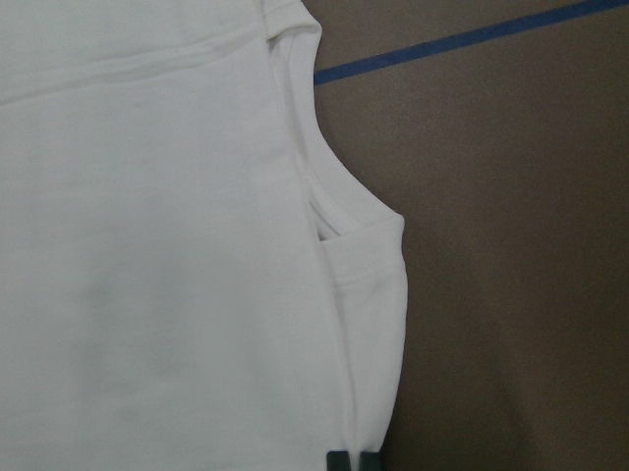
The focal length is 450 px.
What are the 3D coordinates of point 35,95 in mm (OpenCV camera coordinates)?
(-179, -89, 289)

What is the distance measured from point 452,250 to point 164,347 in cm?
14.6

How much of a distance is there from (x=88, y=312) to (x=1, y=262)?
0.065 m

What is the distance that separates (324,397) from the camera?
18.7 centimetres

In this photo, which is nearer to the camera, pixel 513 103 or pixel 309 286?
pixel 309 286

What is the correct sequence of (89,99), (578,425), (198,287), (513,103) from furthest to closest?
(89,99)
(513,103)
(198,287)
(578,425)

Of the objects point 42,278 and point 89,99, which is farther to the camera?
point 89,99

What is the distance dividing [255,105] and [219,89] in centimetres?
2.8

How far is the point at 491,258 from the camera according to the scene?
0.717 ft

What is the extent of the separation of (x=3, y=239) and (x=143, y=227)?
0.083m

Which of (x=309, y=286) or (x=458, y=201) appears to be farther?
(x=458, y=201)

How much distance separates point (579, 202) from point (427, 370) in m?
0.114

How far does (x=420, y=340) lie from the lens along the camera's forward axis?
0.208 meters

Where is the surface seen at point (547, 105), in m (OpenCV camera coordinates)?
(0.127, -0.070, 0.248)

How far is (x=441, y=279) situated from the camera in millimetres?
217

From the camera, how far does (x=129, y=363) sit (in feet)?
0.702

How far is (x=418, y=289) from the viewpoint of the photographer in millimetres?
216

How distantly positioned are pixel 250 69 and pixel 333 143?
7.1cm

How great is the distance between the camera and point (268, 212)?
8.97 inches

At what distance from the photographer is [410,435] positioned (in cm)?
19.4

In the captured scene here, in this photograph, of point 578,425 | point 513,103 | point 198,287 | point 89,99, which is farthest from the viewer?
point 89,99

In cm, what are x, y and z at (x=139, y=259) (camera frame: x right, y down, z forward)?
(-9.0, 1.3, 23.3)

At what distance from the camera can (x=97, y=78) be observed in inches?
11.36
